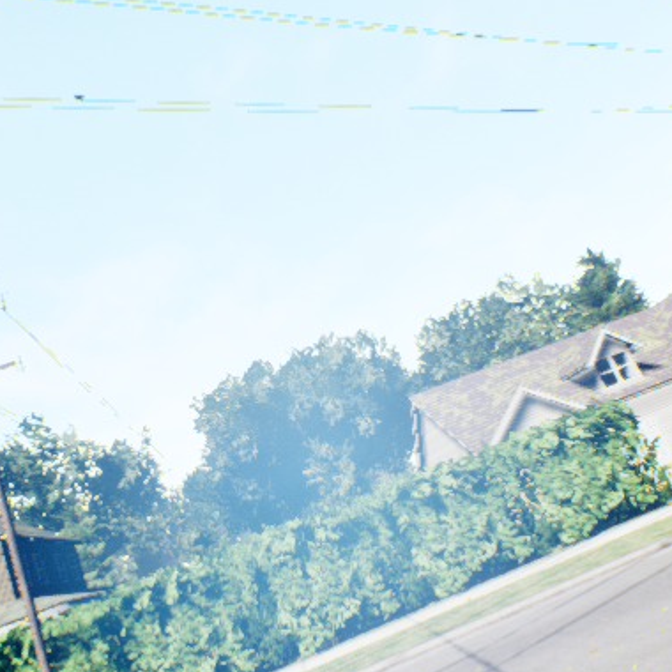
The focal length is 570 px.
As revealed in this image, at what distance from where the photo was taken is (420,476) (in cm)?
1438

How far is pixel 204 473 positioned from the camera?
66115mm

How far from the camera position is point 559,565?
12.4m

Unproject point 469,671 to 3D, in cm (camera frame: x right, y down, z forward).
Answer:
(197, 501, 791)

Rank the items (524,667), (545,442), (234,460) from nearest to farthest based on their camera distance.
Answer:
(524,667), (545,442), (234,460)

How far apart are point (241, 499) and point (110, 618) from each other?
46380 mm

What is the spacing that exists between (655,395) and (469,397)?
27.4ft

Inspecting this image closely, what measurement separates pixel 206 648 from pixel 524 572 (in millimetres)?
7824

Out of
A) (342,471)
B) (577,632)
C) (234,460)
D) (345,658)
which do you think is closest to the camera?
(577,632)

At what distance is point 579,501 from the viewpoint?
583 inches

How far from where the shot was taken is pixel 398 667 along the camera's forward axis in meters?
9.45

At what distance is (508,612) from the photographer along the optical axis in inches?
406

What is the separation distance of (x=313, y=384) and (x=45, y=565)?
53.5 m

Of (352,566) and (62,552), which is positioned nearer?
(352,566)

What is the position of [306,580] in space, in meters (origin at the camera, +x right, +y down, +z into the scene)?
(-0.74, 6.16, 13.32)

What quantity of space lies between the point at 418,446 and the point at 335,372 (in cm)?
4100

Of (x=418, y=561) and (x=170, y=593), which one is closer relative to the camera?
(x=170, y=593)

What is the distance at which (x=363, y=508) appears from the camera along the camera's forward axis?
1420 cm

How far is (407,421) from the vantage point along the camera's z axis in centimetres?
7918

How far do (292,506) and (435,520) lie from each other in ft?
170

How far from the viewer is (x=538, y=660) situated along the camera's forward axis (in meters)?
7.35

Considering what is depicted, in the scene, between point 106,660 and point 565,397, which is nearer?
point 106,660

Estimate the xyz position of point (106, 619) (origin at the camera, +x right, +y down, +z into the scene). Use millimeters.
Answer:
(-5581, 6959, 12616)
